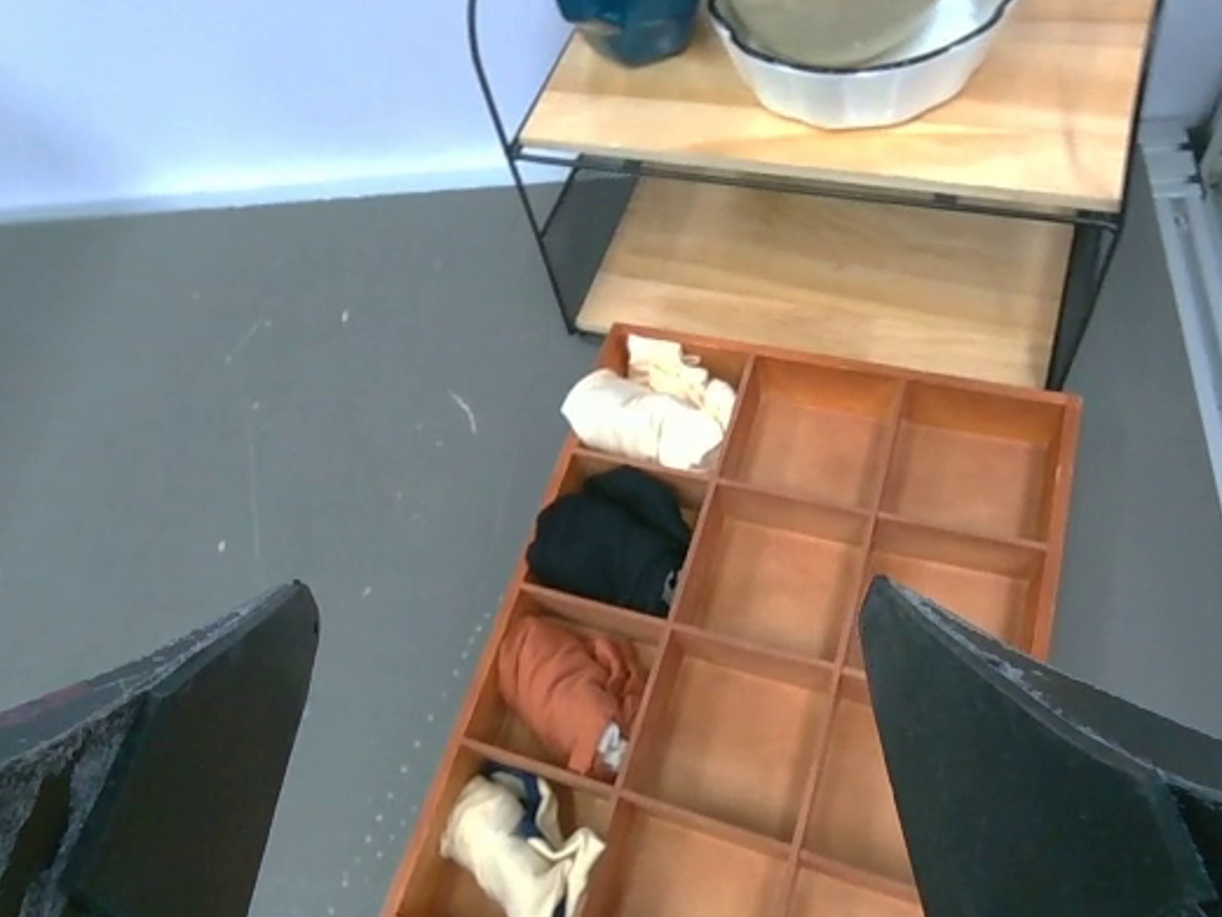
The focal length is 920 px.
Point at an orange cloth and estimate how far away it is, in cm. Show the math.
Pixel: (573, 683)
Edge pixels: (549, 747), (581, 636)
Size in the image = √((581 − 549)² + (747 − 636)²) = 116 px
Actual size ≈ 5.8 cm
Depth = focal length × actual size / size in the image = 920 × 5.8 / 116 = 46.0 cm
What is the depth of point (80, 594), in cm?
59.8
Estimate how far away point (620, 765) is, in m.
0.43
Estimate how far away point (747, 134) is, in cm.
43.9
